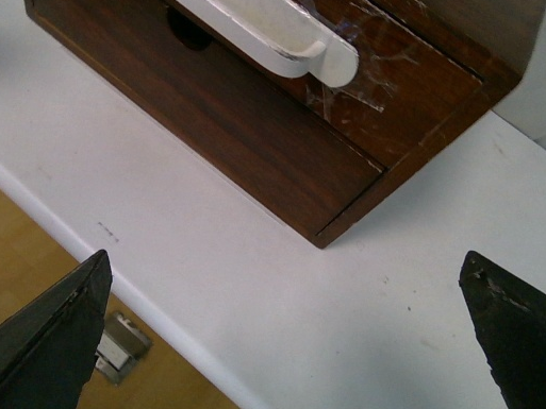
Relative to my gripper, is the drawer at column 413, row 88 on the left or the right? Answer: To grasp the drawer at column 413, row 88, the jaws have to slide right.
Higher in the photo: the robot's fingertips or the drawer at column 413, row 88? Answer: In the photo, the drawer at column 413, row 88 appears higher than the robot's fingertips.
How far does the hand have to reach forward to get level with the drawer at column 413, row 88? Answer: The along-axis distance from the fingertips to the drawer at column 413, row 88 works out to 14 centimetres.
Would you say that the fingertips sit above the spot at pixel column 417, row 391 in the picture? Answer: Yes.
